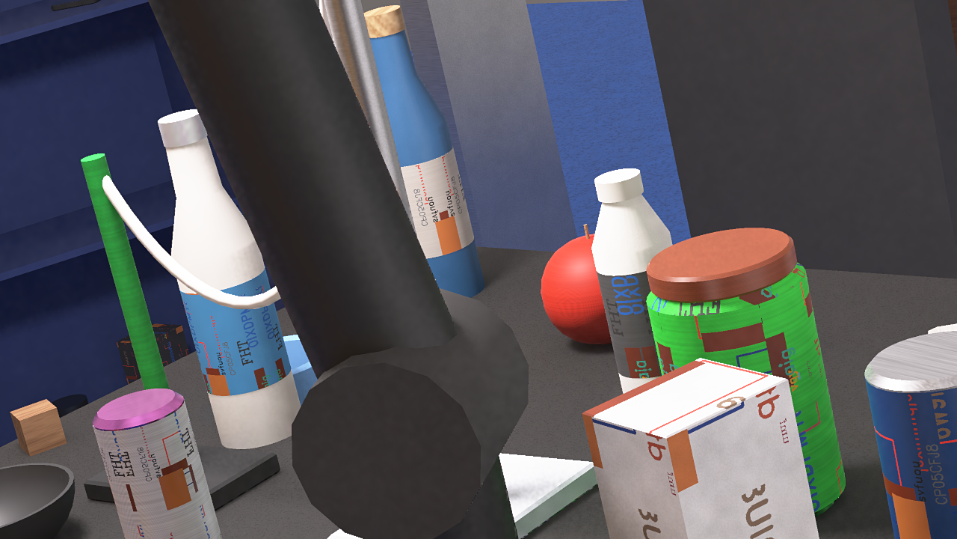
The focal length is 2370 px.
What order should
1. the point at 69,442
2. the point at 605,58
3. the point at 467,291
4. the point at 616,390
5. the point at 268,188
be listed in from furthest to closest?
the point at 605,58, the point at 467,291, the point at 69,442, the point at 616,390, the point at 268,188

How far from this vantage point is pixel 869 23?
296.0 centimetres

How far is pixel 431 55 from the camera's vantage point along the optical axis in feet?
13.436

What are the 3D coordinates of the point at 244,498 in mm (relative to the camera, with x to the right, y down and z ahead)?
(-152, 148, 1542)

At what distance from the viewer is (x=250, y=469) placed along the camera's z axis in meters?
1.552

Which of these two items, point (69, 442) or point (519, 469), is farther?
point (69, 442)

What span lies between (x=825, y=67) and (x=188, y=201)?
5.216ft

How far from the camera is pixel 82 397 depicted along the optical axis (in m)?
3.518

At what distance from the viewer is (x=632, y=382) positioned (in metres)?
1.552

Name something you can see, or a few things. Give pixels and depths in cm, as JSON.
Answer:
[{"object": "bottle", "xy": [626, 272], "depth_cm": 152.4}]

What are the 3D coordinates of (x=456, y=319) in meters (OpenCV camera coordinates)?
(-0.011, 0.024, 1.168)

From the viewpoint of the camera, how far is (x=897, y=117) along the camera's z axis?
2983mm

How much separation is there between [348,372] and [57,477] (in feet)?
1.674

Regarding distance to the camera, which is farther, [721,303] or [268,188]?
[721,303]

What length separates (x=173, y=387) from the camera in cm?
180.0

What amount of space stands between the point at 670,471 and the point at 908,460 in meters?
0.145

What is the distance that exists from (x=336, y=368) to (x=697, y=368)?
0.189 metres

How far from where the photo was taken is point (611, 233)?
5.002 feet
